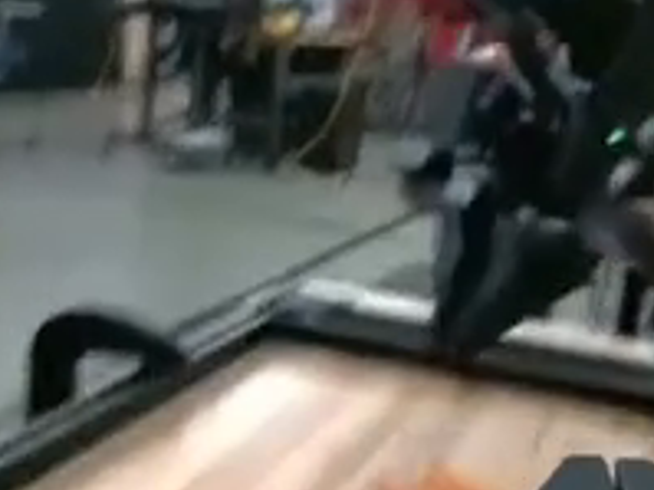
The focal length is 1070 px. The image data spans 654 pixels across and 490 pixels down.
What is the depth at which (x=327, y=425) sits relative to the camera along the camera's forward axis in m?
0.680

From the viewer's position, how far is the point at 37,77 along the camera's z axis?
17.313 feet

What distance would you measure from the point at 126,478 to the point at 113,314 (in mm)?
151

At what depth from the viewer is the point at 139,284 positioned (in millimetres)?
3814

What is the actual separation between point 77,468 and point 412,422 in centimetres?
21.3

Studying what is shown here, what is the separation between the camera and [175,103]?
5346mm

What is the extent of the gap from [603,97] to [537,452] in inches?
9.75

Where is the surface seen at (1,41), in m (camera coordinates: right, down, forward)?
(-1.400, -0.890, 5.141)

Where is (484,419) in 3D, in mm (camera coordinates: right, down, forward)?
(108, 118, 714)

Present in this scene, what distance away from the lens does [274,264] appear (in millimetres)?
4156

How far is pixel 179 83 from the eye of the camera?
5326 mm

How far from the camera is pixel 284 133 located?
525.6cm

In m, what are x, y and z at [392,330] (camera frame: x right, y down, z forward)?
(0.054, 0.067, 0.843)

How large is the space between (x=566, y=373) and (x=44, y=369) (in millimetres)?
361

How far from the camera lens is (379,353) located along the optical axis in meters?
0.828

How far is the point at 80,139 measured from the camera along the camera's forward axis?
18.641 ft
